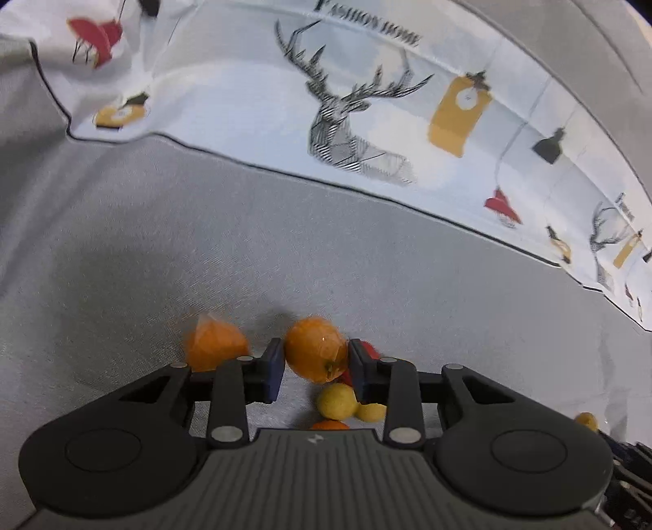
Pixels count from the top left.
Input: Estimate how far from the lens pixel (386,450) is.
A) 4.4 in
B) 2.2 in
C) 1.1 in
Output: B
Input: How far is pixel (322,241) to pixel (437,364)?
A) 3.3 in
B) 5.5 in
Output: B
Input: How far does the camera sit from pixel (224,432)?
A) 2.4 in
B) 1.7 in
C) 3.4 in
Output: A
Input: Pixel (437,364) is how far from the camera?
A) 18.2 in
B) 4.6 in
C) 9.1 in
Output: C
